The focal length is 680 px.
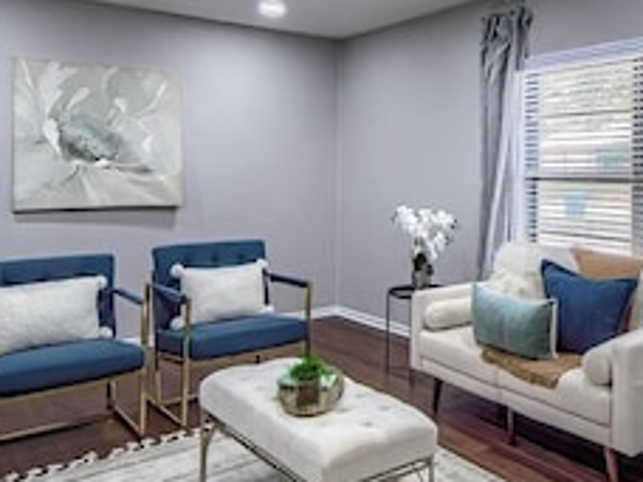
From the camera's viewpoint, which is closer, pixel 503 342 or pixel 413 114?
pixel 503 342

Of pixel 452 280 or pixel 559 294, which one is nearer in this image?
pixel 559 294

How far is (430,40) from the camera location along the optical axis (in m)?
5.28

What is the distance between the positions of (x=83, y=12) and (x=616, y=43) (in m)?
3.91

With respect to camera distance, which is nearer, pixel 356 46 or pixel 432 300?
pixel 432 300

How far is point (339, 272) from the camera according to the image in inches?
262

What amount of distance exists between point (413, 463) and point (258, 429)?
595 mm

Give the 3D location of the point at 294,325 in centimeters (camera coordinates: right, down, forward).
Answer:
(-9, 46, 429)

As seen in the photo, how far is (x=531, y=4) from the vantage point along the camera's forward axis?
4.25 metres

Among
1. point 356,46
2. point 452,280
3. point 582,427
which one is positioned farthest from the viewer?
point 356,46

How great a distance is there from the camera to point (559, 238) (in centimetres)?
428

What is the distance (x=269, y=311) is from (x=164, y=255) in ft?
2.33

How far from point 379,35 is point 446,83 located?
3.52ft

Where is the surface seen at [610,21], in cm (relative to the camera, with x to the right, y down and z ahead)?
(172, -131, 368)

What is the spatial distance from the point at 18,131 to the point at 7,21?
0.76 metres

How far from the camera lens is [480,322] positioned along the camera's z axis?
11.6ft

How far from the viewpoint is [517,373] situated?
329 centimetres

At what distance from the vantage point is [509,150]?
446cm

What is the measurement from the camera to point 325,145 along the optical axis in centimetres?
651

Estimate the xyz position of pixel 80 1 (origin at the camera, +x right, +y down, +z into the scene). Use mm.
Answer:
(-1679, -1808, 5466)

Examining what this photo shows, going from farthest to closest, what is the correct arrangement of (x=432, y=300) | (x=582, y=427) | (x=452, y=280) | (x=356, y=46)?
(x=356, y=46) > (x=452, y=280) > (x=432, y=300) > (x=582, y=427)

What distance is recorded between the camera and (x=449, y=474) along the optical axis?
10.5ft

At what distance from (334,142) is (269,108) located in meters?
0.69
